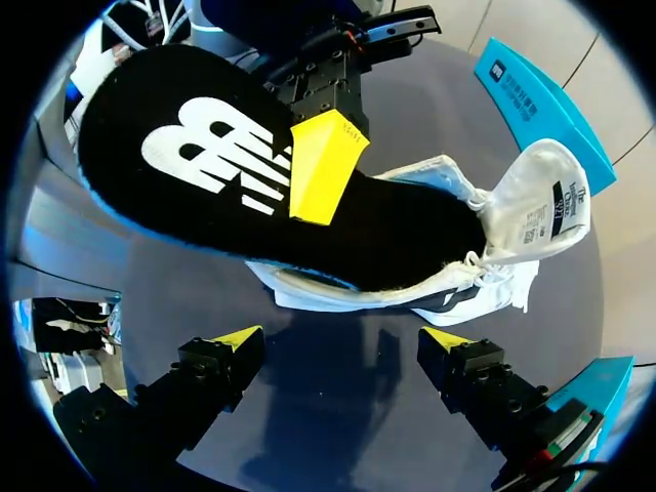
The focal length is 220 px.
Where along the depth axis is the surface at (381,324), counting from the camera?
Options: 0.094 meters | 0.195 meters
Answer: 0.195 meters
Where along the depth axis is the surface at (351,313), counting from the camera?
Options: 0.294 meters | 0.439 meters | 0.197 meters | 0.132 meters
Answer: 0.197 meters
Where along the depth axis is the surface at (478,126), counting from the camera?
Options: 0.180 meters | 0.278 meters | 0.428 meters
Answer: 0.278 meters
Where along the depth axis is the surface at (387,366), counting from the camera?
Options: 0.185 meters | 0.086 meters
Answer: 0.185 meters
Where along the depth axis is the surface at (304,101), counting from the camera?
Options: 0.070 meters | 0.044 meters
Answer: 0.070 meters
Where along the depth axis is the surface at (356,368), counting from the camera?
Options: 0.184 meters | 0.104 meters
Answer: 0.184 meters
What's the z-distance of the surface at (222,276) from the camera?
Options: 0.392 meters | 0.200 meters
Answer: 0.200 meters
